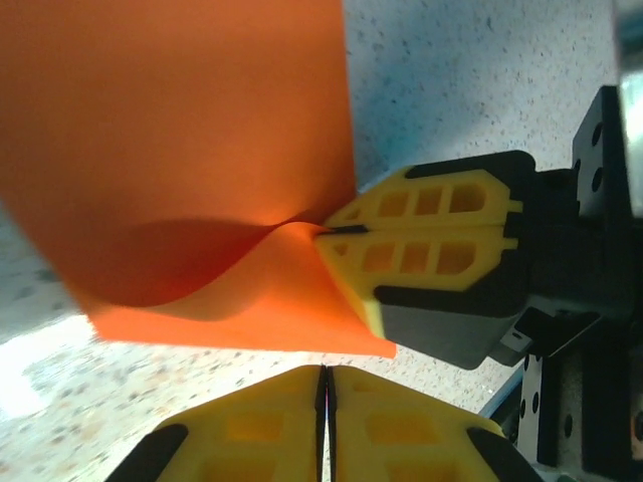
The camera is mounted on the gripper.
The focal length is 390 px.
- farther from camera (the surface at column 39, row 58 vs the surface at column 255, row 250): the surface at column 255, row 250
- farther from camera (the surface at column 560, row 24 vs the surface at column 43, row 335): the surface at column 560, row 24
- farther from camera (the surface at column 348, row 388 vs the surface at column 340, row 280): the surface at column 340, row 280
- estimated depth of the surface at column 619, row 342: 9.6 cm
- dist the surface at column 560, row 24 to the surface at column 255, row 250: 21.3 cm
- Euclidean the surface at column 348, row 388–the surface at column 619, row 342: 7.2 cm
